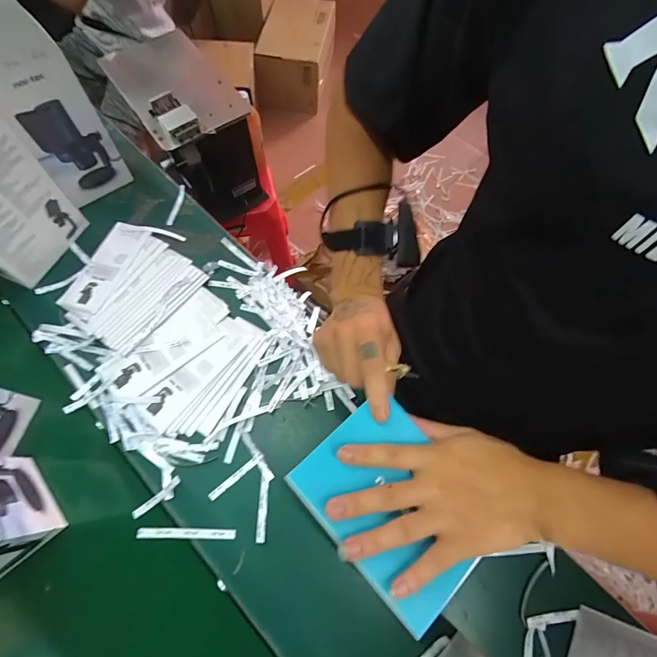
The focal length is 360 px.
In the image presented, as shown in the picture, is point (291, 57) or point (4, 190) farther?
point (291, 57)

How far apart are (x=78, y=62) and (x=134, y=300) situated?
1.030 metres

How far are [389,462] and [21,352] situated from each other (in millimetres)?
761

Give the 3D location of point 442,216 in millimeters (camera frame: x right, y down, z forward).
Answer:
(532, -526, 1691)

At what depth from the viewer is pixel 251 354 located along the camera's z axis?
1.890 feet

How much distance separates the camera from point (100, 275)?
24.02 inches

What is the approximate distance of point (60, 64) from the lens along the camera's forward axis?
0.507m

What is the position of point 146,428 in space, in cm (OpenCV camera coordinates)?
(-26.4, 14.4, 52.3)

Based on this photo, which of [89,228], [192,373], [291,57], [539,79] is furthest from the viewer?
[291,57]

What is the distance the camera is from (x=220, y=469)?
0.512 metres

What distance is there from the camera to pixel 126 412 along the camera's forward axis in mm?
528

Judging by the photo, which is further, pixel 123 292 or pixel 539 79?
pixel 123 292

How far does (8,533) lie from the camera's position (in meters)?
0.391

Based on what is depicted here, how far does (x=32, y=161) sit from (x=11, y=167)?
3.7 cm

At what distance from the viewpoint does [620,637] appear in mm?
393

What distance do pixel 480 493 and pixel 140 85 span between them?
141.5 centimetres

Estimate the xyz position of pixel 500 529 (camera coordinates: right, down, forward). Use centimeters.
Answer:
(12.8, 15.0, 26.9)

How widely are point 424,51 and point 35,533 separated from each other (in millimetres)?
627

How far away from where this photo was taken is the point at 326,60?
1.809m

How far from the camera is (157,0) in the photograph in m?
1.068

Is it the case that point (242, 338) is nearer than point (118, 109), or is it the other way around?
point (242, 338)

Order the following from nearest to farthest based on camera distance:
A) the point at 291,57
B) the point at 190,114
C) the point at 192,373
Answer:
1. the point at 192,373
2. the point at 190,114
3. the point at 291,57

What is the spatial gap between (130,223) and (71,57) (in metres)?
0.877
